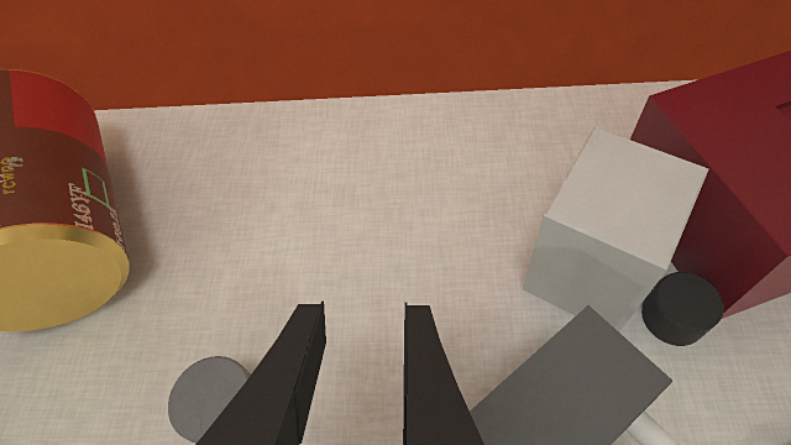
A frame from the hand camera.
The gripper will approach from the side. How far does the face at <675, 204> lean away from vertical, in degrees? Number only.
90

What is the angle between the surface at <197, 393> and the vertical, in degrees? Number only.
90

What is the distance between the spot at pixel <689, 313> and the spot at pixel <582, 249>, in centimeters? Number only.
6

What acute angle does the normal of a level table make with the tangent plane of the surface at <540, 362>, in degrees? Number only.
90

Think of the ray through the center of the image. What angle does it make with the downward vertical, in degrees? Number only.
32

